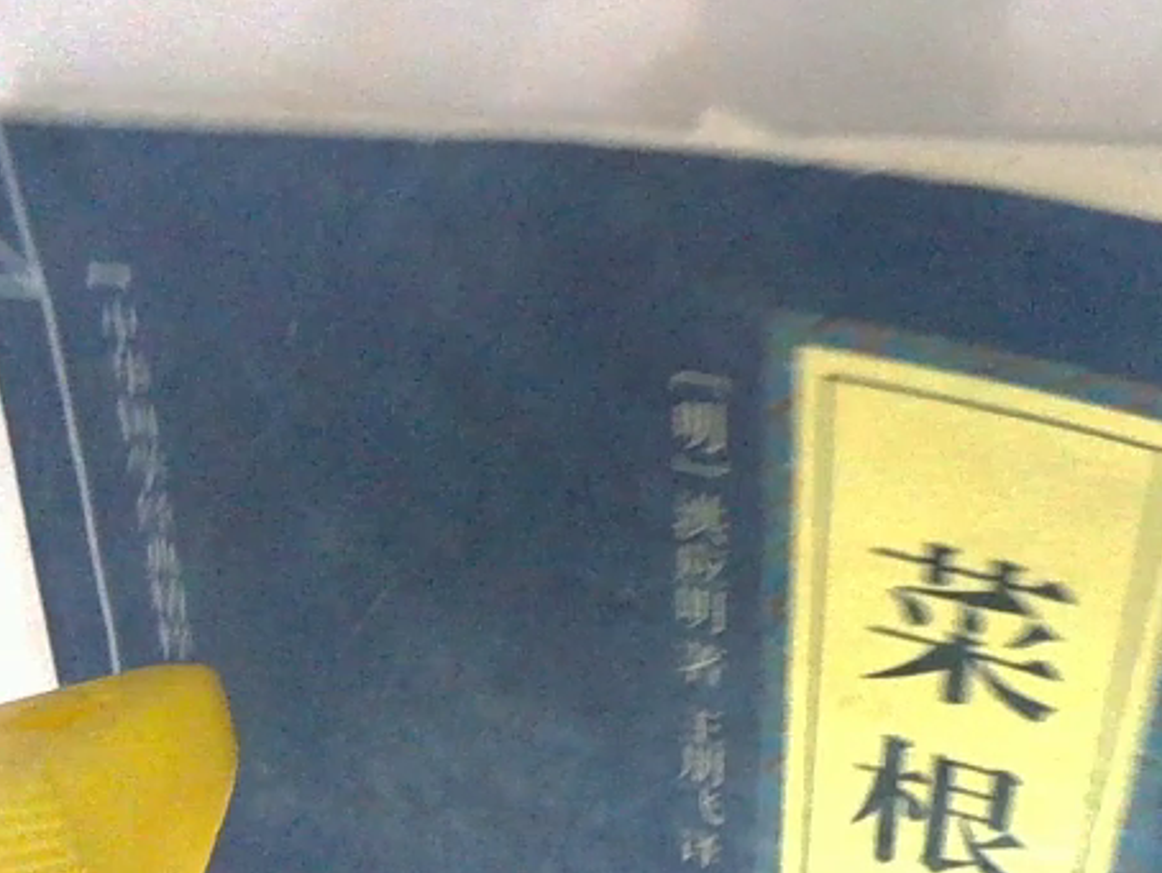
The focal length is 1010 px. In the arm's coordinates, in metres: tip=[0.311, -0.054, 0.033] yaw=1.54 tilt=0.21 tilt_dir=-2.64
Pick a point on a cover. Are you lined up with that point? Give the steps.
Cover: pixel (415, 518)
Where the gripper would land: (731, 723)
Gap right in the image ~ -0.031 m
Gap up in the image ~ 0.018 m
Image right, in the arm's axes = (cos(yaw), sin(yaw)) = (cos(1.54), sin(1.54)) = (0.031, 1.000)
Image up, in the arm's axes = (-sin(yaw), cos(yaw)) = (-1.000, 0.031)
Move = gap right * image right + gap up * image up = -0.031 * (0.031, 1.000) + 0.018 * (-1.000, 0.031) = (-0.019, -0.030) m
New position = tip + move = (0.311, -0.054) + (-0.019, -0.030) = (0.292, -0.084) m
Length of the move = sqrt((-0.019)**2 + (-0.030)**2) = 0.036 m
Lined up (within 0.02 m)? 0.036 >= 0.02, so no
